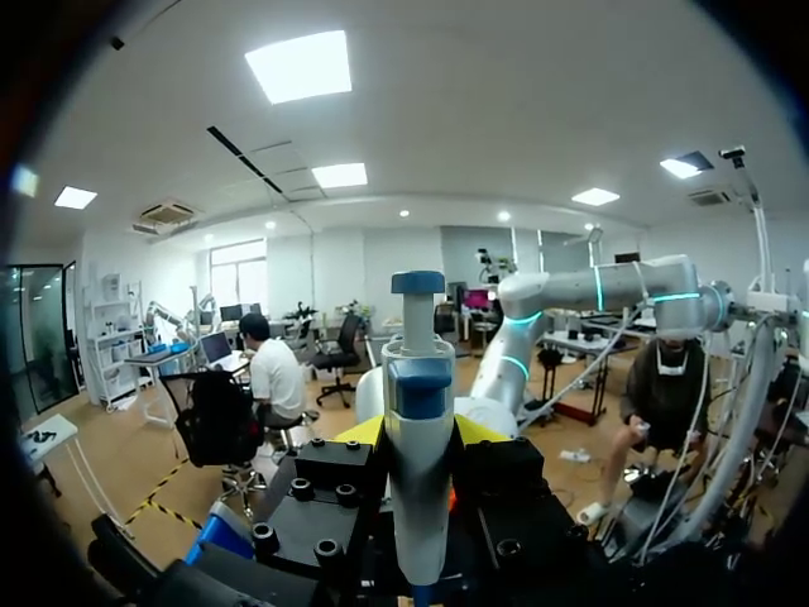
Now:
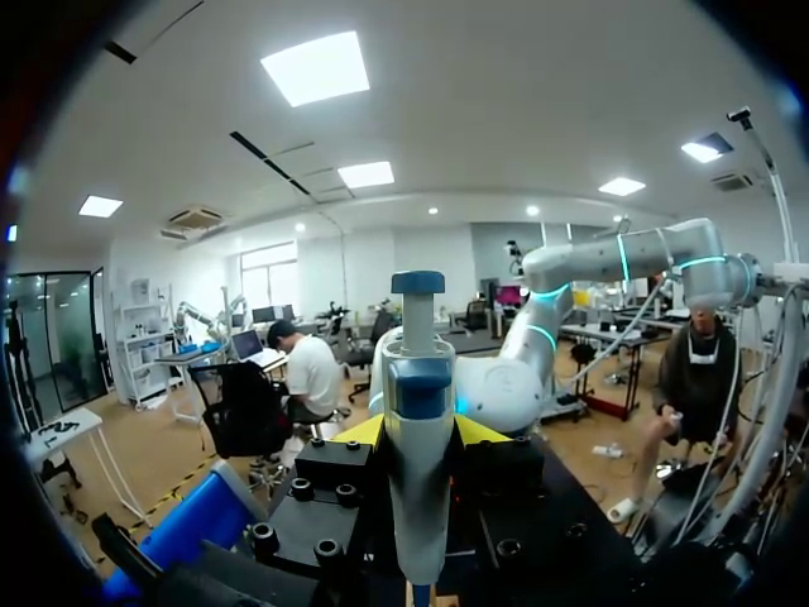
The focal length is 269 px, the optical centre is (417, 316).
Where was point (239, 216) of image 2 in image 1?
[211, 212]
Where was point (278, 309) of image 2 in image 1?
[246, 307]
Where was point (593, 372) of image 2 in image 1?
[560, 377]
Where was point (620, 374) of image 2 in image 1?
[586, 380]
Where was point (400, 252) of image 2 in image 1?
[369, 252]
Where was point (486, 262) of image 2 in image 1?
[454, 265]
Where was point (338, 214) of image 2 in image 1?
[309, 213]
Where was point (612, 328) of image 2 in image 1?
[580, 336]
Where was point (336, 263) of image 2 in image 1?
[305, 262]
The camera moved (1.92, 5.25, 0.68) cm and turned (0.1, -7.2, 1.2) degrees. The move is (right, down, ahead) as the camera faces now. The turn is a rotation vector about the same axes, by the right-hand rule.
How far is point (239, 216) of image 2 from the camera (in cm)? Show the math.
Match in image 1: (211, 212)
Lens distortion: too large to triangulate
Estimated depth ~ 330.8 cm
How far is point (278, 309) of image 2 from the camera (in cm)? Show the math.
Match in image 1: (246, 307)
Lens distortion: too large to triangulate
Estimated depth ~ 508.8 cm
